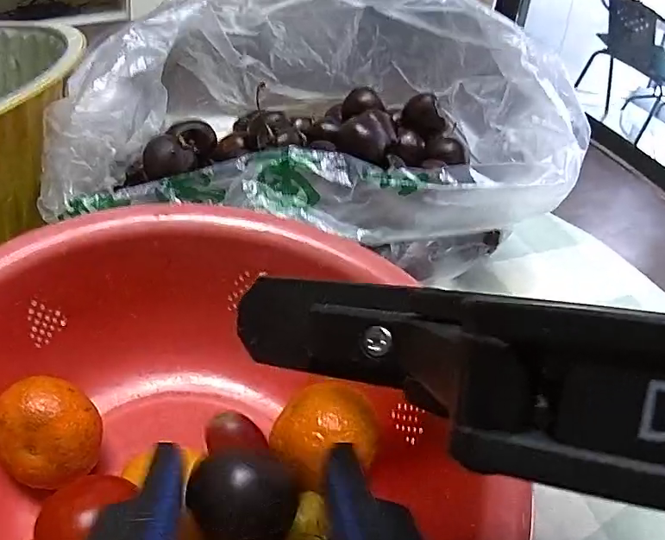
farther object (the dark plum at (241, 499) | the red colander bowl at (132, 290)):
the red colander bowl
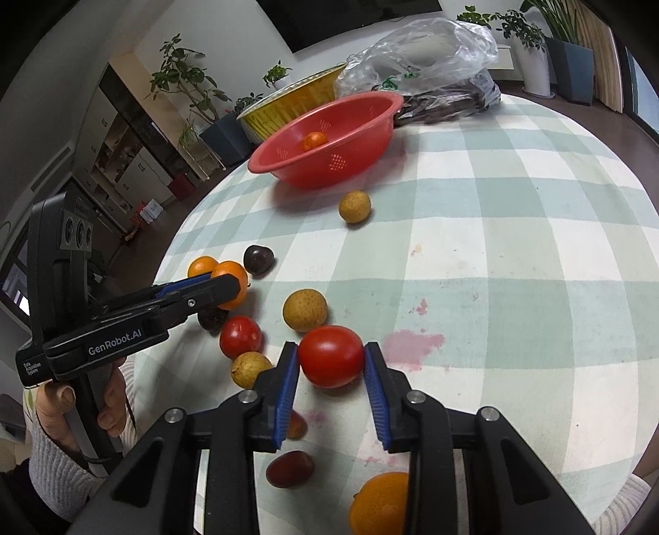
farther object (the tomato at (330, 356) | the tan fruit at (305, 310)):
the tan fruit
